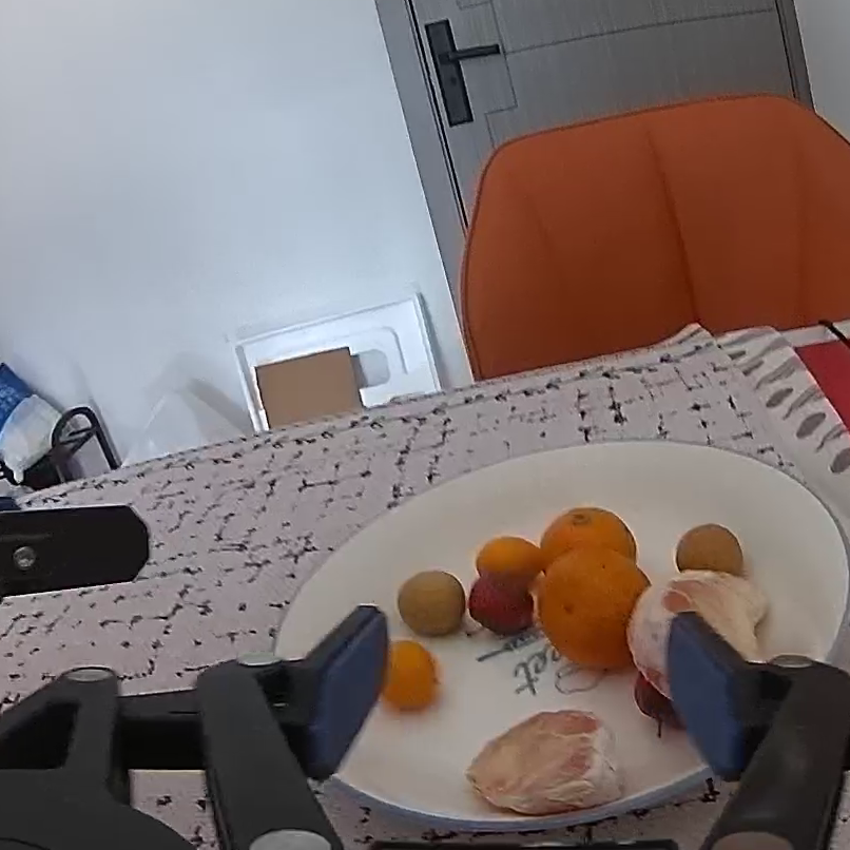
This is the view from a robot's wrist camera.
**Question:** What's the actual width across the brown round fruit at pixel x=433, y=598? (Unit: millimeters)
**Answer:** 27mm.

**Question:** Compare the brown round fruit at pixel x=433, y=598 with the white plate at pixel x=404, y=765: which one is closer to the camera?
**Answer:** The white plate.

